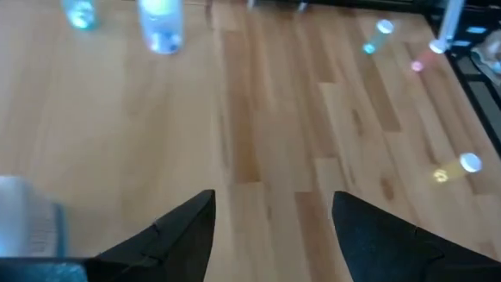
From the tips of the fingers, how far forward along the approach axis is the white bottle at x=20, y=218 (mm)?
16 millimeters from the fingertips.
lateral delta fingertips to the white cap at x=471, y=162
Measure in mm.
My estimate is 304 millimeters right.
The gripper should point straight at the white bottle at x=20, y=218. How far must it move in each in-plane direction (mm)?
About 121 millimeters left and 17 millimeters down.
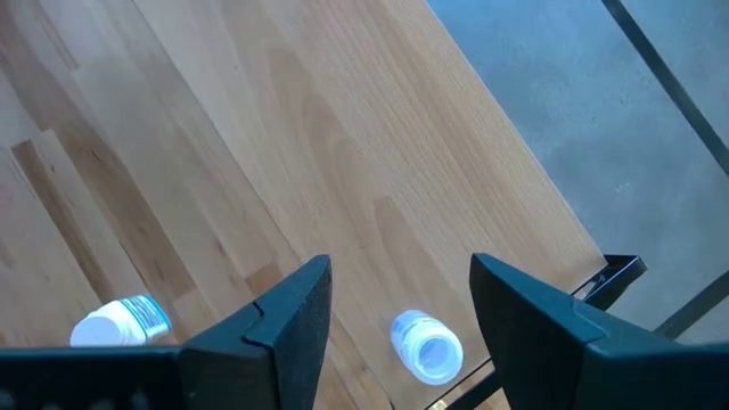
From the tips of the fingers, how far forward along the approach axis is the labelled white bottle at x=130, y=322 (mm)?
164 millimeters from the fingertips.
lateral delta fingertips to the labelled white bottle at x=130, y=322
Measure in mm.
My estimate is 218 millimeters left.
